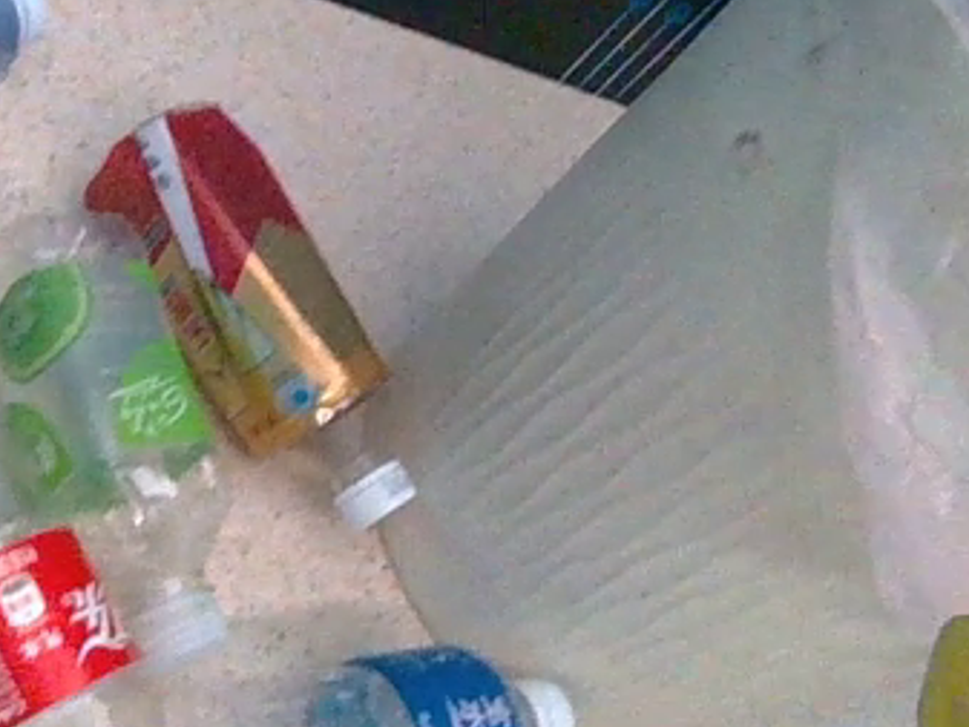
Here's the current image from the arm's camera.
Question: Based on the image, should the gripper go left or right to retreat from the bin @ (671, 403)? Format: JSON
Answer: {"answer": "left"}

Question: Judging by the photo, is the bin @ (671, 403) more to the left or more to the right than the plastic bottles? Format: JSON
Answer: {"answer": "right"}

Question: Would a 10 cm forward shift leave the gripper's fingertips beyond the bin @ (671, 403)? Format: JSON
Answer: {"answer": false}

